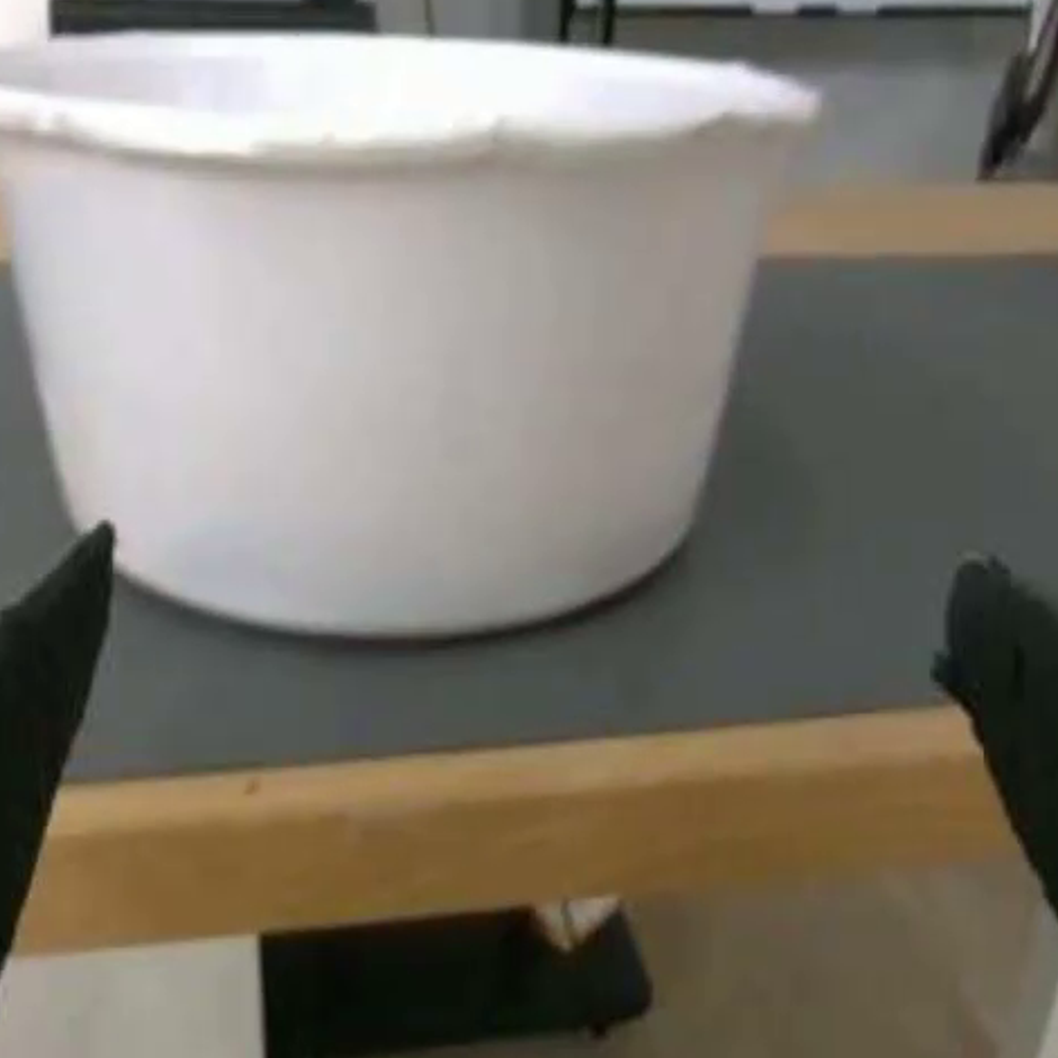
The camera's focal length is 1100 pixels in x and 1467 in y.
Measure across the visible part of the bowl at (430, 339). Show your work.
Real span ≈ 18.6 cm
Opposite edges: (20, 318), (737, 356)
Apparent span = √((737 − 20)² + (356 − 318)²) = 718 px
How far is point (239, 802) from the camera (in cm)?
23.0
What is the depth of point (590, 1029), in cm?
128.7
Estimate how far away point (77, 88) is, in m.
0.353
